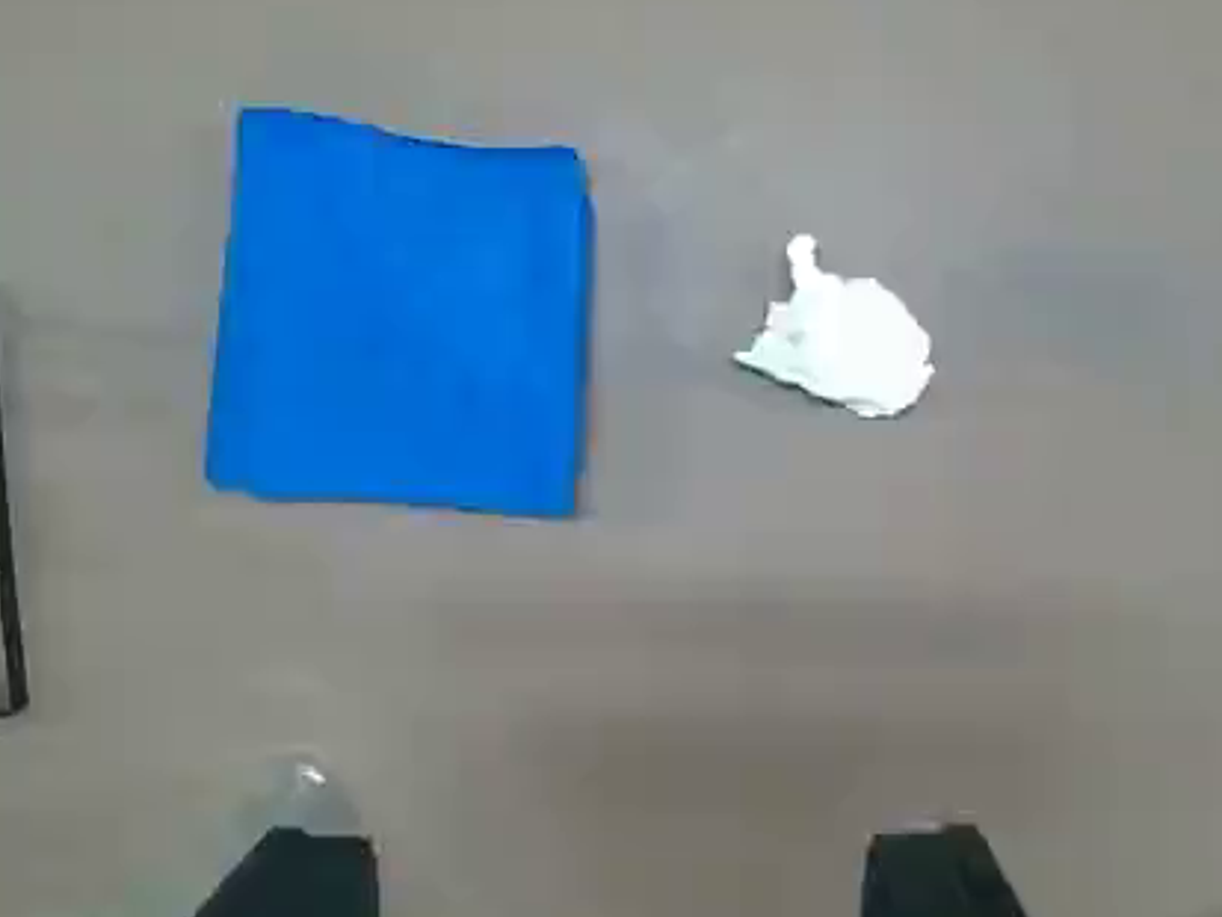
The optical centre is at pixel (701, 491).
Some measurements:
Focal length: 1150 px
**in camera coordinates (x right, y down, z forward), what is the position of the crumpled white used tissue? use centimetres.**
(7.0, -7.3, 57.2)

